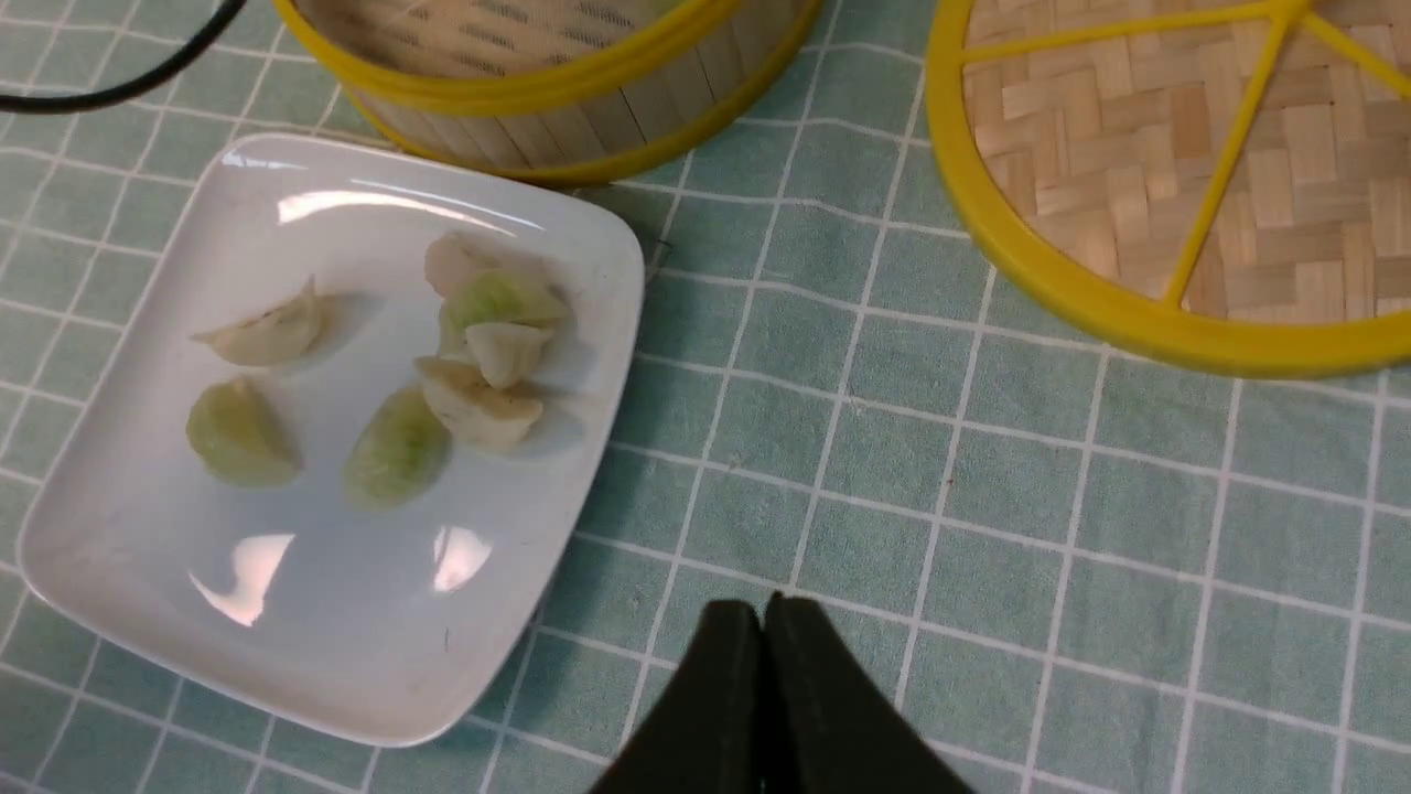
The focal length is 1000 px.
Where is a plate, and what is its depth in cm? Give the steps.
Location: (132, 530)
Opposite edges: (216, 691), (475, 174)
Size in the image = sqrt((475 - 216)**2 + (691 - 174)**2) = 578 px
Physical size ~ 23.8 cm
Distance = focal length * physical size / size in the image = 1000 * 23.8 / 578 = 41.2 cm
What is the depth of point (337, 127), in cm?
49.2
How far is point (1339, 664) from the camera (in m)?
0.336
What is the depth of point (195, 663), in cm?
40.7
